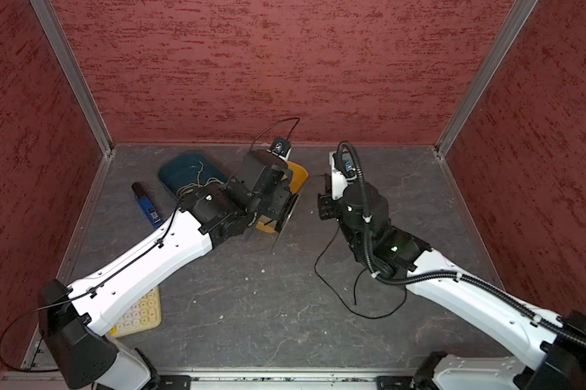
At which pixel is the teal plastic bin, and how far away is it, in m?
(183, 171), 1.149 m
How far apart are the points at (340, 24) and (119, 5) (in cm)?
57.0
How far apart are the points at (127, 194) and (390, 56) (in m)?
0.886
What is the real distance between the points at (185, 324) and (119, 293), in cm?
48.3
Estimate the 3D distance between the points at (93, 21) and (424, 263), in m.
0.968
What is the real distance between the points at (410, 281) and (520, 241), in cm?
57.1
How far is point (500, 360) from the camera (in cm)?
54.6
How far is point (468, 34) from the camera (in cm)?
95.1
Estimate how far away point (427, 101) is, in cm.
111.9
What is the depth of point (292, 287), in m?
0.921
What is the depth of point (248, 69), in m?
1.028
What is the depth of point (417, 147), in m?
1.236
